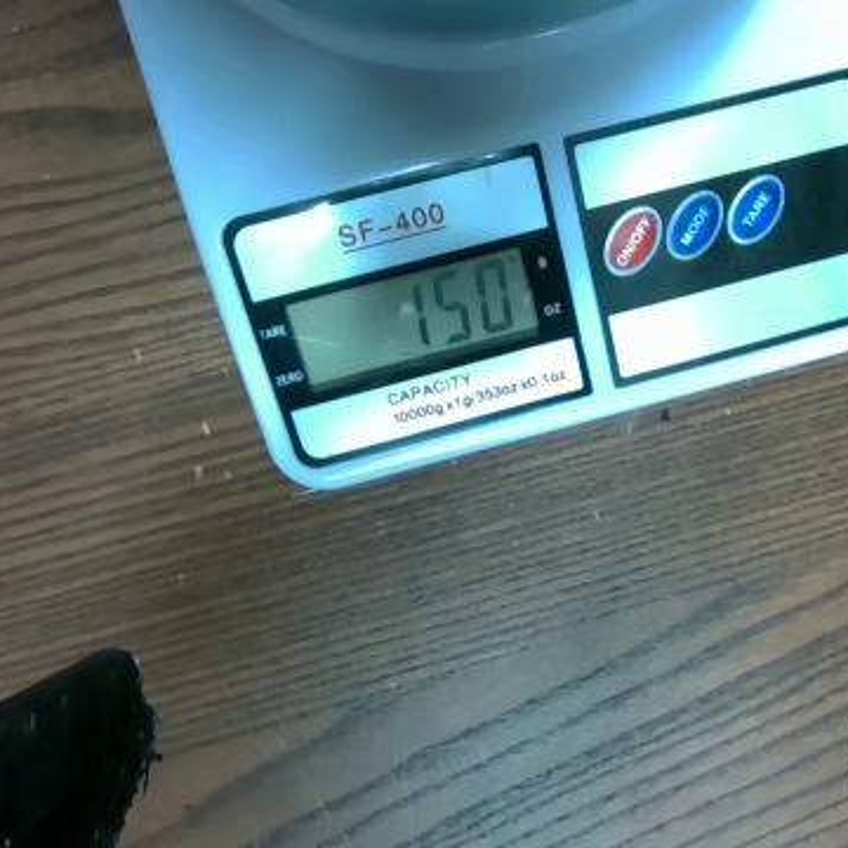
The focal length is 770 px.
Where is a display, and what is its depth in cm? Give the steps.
Location: (451, 309)
Endpoints: (300, 348), (531, 289)
Apparent size = sqrt((531 - 300)^2 + (348 - 289)^2) = 238 px
True size ≈ 5.1 cm
Distance from the camera = focal length * true size / apparent size = 770 * 5.1 / 238 = 16.5 cm
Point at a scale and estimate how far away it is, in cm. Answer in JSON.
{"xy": [538, 201], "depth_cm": 16.2}
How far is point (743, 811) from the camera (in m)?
0.215
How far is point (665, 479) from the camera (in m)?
0.197
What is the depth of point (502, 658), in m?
0.200
